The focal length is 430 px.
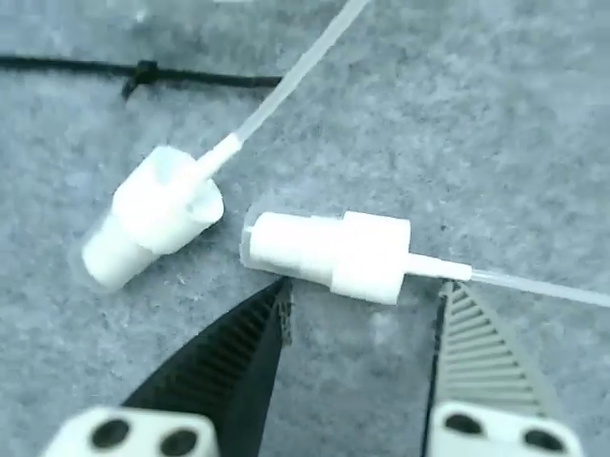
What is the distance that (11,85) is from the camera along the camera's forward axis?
0.113m

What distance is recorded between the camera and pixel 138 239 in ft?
0.344

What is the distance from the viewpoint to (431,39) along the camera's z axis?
4.00 inches

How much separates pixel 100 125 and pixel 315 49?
0.060 metres

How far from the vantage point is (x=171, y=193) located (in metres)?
0.102

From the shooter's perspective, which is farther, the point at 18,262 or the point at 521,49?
the point at 18,262

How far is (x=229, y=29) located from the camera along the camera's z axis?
10.4 centimetres

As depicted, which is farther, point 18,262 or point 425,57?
point 18,262

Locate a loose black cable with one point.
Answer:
(77, 65)

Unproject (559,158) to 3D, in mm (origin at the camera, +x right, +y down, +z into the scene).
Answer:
(64, -18, 109)

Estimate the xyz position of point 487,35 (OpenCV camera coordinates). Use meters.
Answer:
(0.042, -0.045, 0.101)

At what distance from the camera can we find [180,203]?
0.102 meters

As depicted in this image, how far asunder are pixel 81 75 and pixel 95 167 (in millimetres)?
24

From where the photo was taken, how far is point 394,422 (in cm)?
14.3

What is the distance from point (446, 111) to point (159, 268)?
3.60 inches

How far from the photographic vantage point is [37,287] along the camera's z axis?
13.5cm

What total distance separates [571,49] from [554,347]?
8.4cm
